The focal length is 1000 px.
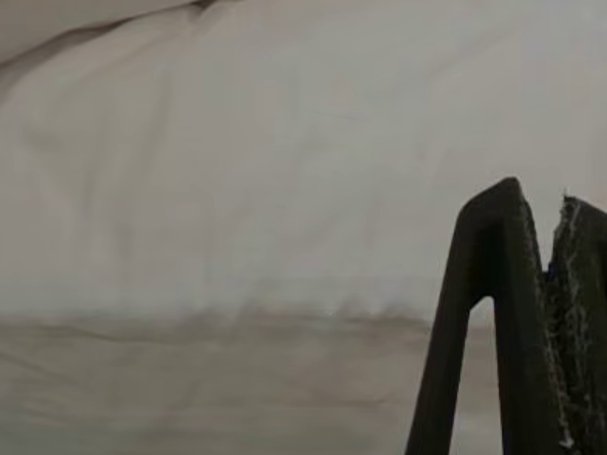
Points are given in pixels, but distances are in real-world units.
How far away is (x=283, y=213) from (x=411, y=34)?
0.100 metres

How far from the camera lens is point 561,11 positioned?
42.1 centimetres

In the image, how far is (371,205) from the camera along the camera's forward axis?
362 mm

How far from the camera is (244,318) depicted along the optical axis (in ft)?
1.187

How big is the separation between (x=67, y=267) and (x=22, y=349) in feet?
0.116

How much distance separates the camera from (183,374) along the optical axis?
0.376 m

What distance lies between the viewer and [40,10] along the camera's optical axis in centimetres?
40.1

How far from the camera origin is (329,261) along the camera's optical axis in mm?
358

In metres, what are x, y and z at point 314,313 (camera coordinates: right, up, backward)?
(0.005, -0.031, -0.356)

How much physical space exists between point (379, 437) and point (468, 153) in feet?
0.363

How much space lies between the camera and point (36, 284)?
0.378 meters

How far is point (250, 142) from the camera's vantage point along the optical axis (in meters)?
0.383

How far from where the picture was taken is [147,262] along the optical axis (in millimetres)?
372

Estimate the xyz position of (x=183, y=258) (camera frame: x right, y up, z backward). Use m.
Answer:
(-0.041, -0.012, -0.370)

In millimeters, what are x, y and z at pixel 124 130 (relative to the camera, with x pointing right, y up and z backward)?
(-65, 36, -397)
